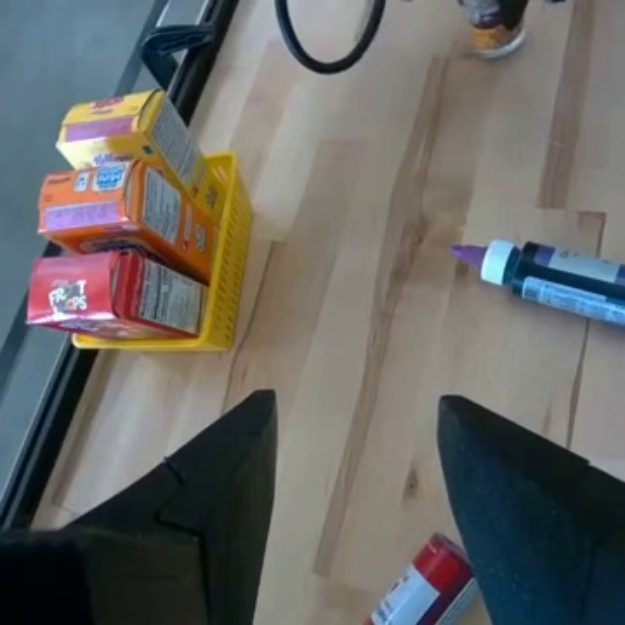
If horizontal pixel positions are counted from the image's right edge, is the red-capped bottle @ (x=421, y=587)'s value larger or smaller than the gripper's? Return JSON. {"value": "smaller"}
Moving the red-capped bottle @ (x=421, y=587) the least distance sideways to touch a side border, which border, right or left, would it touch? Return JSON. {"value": "right"}
